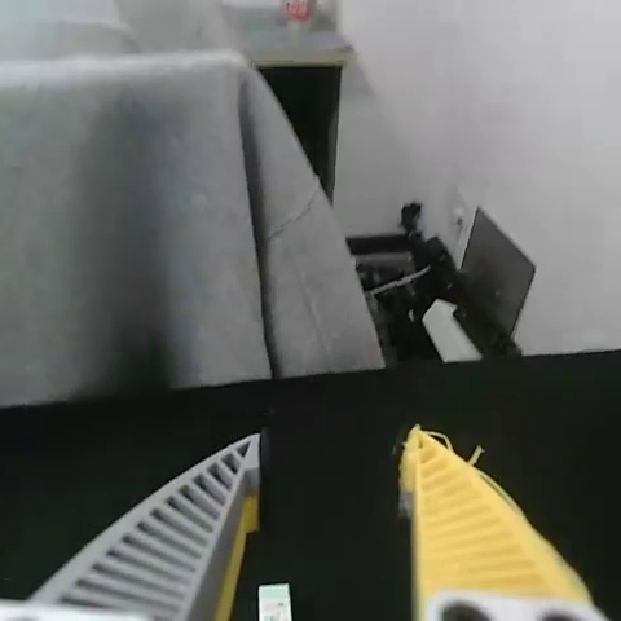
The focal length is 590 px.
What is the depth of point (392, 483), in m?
0.37
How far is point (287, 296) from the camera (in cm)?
50.6
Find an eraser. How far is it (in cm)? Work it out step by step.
Position in the image: (273, 602)
Opposite edges: (258, 600), (291, 600)
Span in the image = 291 − 258 = 33 px
True span ≈ 1.8 cm
Distance = focal length × true span / span in the image = 590 × 1.8 / 33 = 32.2 cm
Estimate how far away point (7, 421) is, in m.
0.40
